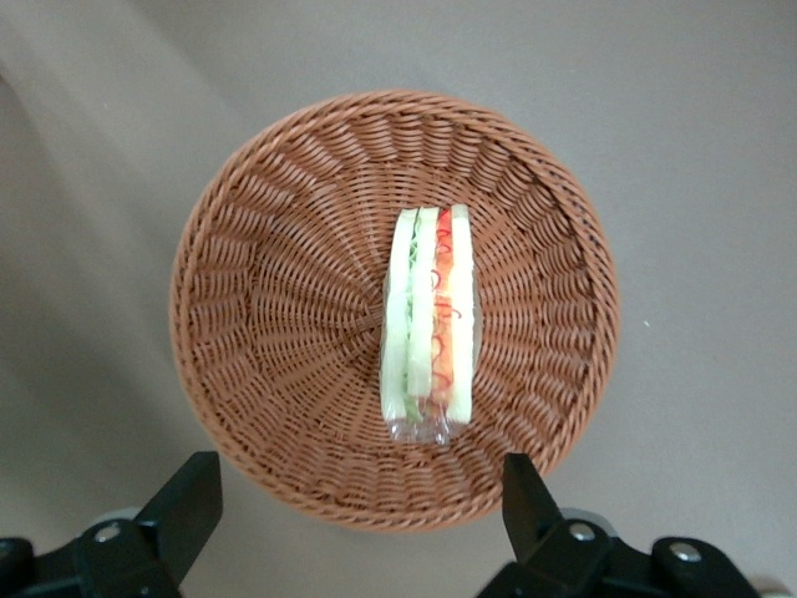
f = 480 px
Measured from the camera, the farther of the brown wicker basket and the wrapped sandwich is the brown wicker basket.
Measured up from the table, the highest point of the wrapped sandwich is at 13.4 centimetres.
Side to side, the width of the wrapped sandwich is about 5.6 centimetres.
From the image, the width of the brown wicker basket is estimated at 29.0 centimetres.
